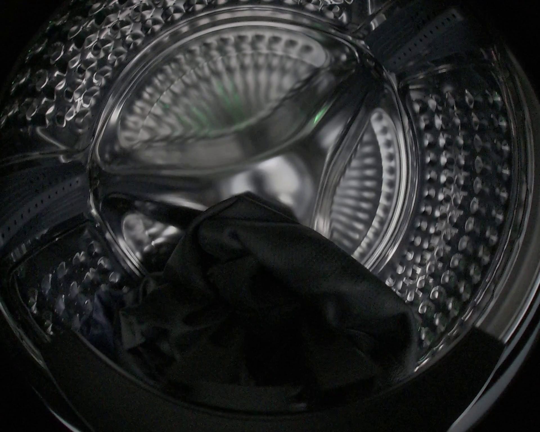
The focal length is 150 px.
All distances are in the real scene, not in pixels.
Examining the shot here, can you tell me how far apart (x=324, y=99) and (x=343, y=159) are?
0.071 meters

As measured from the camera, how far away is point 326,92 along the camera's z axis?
125mm

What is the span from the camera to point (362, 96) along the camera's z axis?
0.448ft

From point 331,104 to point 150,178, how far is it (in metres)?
0.215

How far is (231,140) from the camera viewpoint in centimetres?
12.9

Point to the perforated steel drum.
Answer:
[461, 168]

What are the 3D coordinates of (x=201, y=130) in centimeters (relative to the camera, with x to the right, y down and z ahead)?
(-6.9, -8.6, 12.7)

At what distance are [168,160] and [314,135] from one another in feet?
0.503

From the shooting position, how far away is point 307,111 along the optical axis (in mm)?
128

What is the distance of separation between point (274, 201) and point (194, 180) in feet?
0.279

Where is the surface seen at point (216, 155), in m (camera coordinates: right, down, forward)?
(-0.051, -0.058, 0.131)

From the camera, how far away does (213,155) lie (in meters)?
0.131

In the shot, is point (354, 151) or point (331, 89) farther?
point (354, 151)

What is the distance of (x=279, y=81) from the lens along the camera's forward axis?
118mm

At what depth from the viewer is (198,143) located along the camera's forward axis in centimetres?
12.8

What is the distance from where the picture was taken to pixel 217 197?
0.461 feet

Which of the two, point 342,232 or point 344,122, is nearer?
point 344,122

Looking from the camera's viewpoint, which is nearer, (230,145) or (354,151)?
(230,145)
